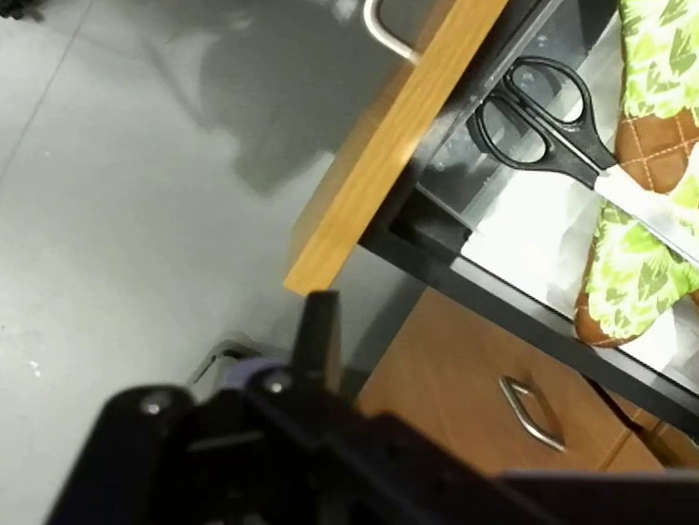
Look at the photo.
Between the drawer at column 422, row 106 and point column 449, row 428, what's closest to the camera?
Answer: The drawer at column 422, row 106 is closer.
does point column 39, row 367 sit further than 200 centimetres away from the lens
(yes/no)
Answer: No.
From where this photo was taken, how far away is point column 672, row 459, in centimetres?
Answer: It's roughly 42.3 centimetres from the lens.
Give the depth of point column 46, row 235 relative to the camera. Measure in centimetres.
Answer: Approximately 119.0 centimetres.
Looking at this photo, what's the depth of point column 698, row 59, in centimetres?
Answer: I'd say 31.7 centimetres.
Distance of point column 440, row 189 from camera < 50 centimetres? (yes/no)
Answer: Yes.
